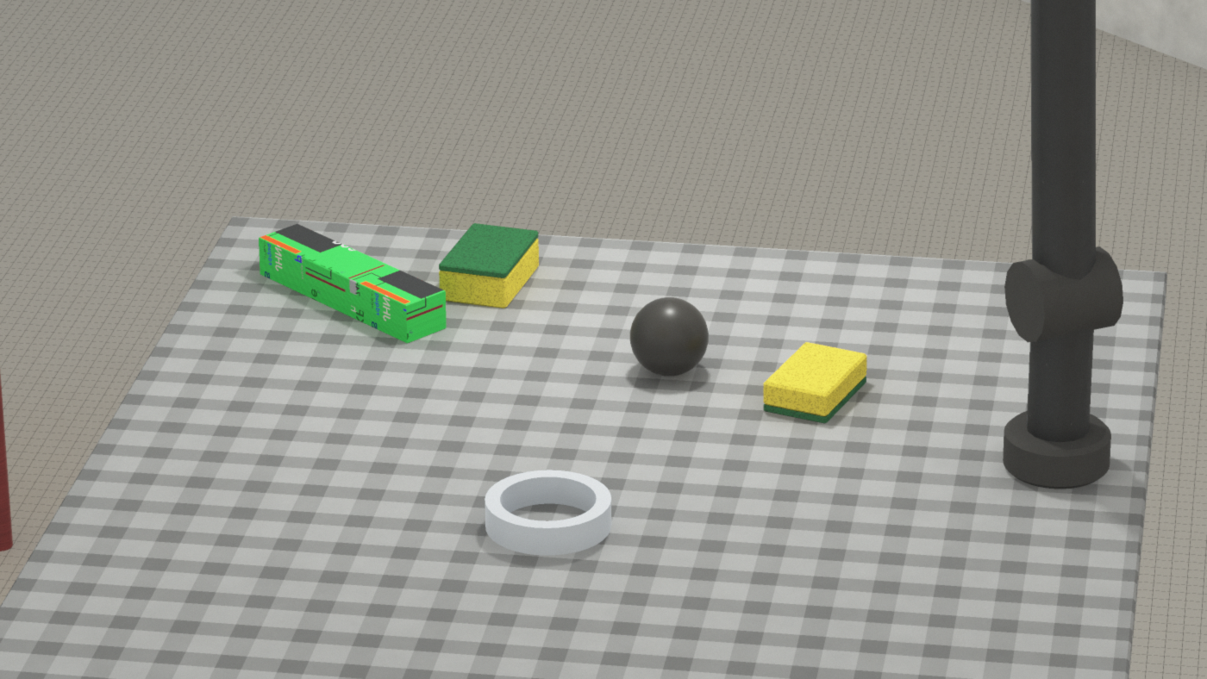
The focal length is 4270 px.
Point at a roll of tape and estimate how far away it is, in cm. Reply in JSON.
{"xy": [547, 532], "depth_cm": 331.6}
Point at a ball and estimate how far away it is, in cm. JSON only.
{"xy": [669, 336], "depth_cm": 357.5}
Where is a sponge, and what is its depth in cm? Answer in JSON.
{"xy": [815, 383], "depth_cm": 353.9}
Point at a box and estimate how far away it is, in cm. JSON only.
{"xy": [353, 283], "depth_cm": 370.8}
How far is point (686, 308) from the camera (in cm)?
359.0
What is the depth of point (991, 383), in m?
3.599
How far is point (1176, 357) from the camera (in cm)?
531.9
